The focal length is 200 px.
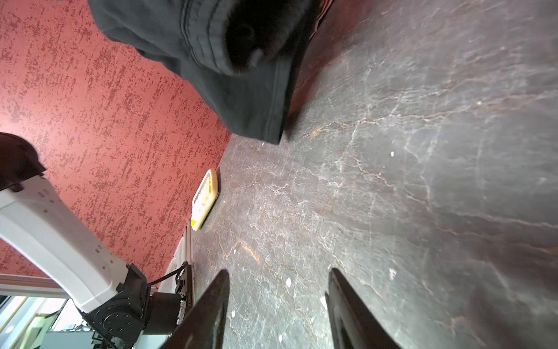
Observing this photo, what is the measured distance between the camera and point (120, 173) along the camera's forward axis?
554 mm

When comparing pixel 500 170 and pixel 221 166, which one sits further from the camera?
pixel 221 166

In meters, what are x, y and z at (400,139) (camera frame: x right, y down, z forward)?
(0.097, -0.022, 0.151)

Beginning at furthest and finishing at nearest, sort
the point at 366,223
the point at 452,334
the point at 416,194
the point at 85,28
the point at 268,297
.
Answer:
1. the point at 85,28
2. the point at 268,297
3. the point at 366,223
4. the point at 416,194
5. the point at 452,334

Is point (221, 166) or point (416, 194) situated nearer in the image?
point (416, 194)

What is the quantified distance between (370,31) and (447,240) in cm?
22.0

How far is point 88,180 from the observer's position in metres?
0.53

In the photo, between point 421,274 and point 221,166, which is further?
point 221,166

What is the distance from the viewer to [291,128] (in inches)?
11.94

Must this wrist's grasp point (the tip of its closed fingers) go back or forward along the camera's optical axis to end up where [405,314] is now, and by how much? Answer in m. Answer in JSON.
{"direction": "forward", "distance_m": 0.018}

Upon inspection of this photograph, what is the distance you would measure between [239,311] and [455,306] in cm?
23.0

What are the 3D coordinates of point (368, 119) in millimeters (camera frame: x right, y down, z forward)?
(88, -44, 184)

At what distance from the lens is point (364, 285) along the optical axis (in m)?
0.14

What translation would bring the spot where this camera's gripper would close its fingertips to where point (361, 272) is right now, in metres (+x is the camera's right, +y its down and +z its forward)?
(0.063, 0.019, 0.047)

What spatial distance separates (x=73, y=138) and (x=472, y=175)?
2.398 feet

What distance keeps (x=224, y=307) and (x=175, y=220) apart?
0.65 metres

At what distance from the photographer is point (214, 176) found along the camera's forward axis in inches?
21.12

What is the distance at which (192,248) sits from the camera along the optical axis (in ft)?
1.71

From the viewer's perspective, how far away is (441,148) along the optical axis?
127 millimetres

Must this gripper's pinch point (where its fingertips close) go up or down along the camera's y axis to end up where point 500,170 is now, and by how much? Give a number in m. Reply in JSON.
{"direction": "up", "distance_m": 0.050}

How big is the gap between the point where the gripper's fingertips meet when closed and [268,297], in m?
0.14

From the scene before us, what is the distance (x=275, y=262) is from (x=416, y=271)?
14.3cm

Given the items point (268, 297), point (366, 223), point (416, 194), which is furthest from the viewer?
point (268, 297)

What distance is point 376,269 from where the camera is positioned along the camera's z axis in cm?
13.4

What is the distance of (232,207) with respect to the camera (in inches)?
15.28

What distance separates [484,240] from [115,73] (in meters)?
0.69

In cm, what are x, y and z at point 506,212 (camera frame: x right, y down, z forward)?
(11.2, 2.0, 9.5)
